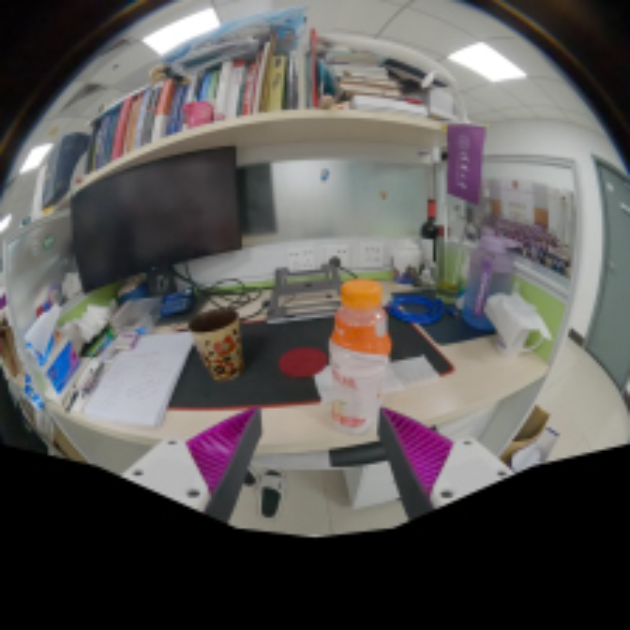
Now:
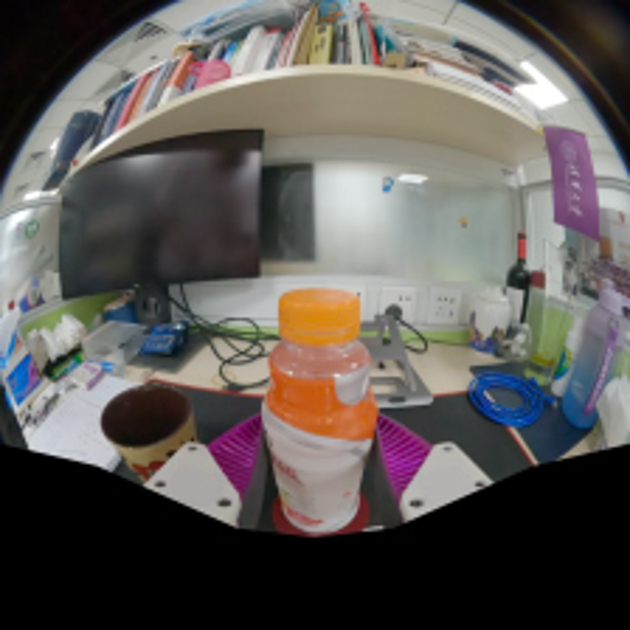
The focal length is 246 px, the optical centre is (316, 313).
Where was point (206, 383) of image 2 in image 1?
hidden
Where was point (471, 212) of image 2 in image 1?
[390, 186]
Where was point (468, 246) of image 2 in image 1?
[387, 211]
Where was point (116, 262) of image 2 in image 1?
[130, 256]
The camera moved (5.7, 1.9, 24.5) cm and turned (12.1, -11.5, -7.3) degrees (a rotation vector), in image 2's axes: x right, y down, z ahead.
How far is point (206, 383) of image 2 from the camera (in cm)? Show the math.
In image 1: hidden, so can't triangulate
Depth by eye ≈ 36.7 cm
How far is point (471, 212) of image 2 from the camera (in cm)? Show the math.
In image 1: (390, 186)
Lens distortion: too large to triangulate
Depth by eye ≈ 47.1 cm
